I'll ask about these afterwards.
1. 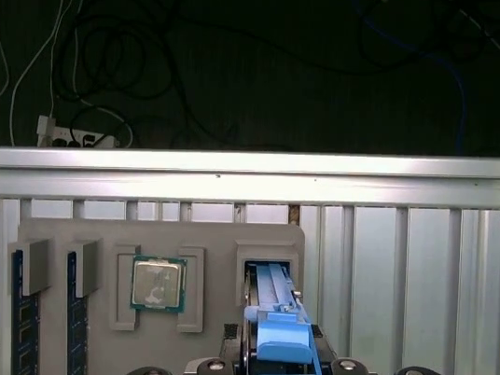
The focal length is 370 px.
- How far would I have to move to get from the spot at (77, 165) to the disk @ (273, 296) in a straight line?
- 18.5 centimeters.
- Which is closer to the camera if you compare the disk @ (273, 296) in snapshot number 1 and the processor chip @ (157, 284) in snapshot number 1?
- The disk.
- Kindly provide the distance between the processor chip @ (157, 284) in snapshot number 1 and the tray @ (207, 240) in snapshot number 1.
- 4.6 centimeters.
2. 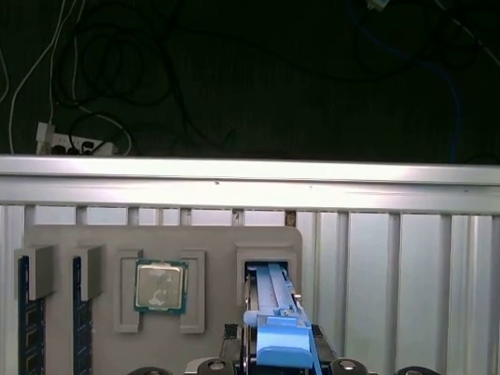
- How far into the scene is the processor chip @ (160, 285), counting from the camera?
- 25.9 centimeters.
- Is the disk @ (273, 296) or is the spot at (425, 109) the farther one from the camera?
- The spot at (425, 109).
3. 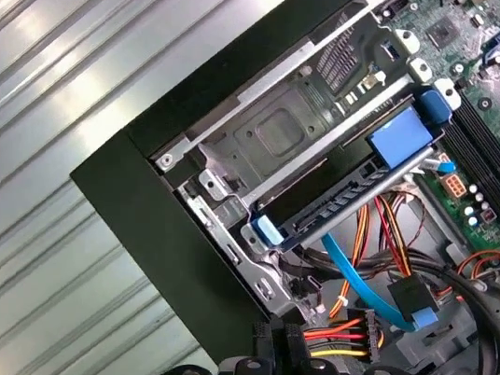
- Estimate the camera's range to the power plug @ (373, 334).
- 17.8 centimeters.
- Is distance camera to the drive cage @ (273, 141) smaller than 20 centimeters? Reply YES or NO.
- NO.
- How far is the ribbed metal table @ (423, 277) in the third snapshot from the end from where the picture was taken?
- 26.9 centimeters.
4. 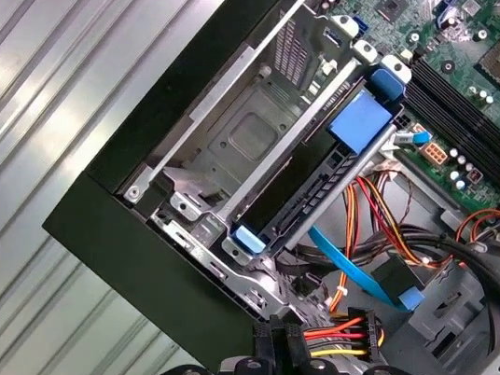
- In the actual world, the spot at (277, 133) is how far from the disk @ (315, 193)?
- 15.2 centimeters.
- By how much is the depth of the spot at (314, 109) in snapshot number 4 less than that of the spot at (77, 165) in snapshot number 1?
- 8.1 centimeters.
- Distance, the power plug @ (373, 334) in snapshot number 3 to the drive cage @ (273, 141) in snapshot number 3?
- 20.3 centimeters.
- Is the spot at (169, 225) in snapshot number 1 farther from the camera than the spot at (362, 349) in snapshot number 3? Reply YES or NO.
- YES.
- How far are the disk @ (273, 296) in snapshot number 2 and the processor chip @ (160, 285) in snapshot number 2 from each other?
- 11.1 centimeters.
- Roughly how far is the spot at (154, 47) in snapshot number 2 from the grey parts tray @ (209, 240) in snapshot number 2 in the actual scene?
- 98.8 centimeters.
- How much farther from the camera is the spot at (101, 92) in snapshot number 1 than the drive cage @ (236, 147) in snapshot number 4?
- 76.3 centimeters.
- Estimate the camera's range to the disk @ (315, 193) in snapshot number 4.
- 19.7 centimeters.
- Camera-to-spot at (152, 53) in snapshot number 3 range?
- 35.0 centimeters.
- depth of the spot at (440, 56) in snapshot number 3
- 31.9 centimeters.
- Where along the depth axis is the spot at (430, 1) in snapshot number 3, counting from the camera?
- 31.8 centimeters.
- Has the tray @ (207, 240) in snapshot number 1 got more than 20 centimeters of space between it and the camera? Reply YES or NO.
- YES.
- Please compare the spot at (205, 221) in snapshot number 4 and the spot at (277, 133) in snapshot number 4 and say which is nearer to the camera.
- The spot at (205, 221) in snapshot number 4.
